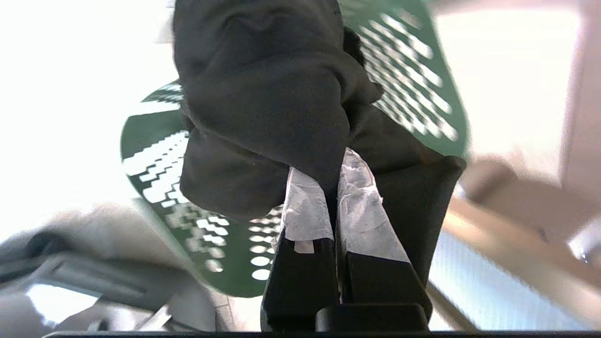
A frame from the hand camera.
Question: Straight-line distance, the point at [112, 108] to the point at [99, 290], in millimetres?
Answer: ~317 mm

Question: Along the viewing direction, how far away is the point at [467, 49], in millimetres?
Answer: ~756 mm

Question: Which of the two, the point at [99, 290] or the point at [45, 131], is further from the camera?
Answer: the point at [45, 131]

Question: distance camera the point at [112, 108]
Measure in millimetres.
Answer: ~570 mm

